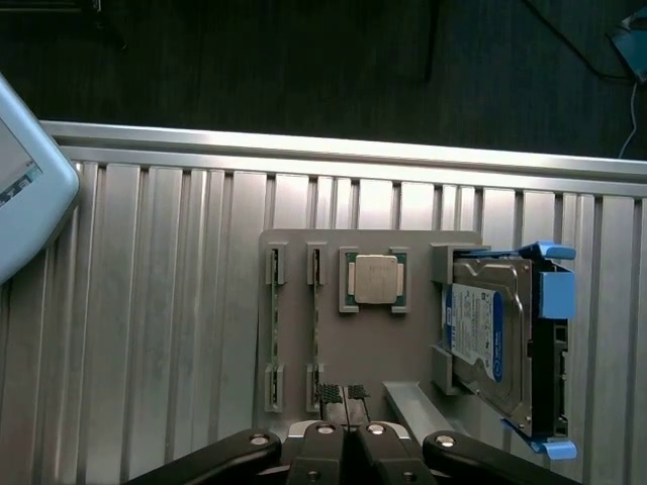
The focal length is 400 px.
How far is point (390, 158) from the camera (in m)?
0.38
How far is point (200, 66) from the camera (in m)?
1.23
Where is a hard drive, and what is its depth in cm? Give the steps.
Position in the image: (509, 359)
Endpoints: (505, 258), (505, 417)
Size in pixels = 417 − 258 = 159 px
True size ≈ 10.0 cm
Distance = focal length × true size ÷ size in pixels = 400 × 10.0 ÷ 159 = 25.2 cm
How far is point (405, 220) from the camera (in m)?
0.38
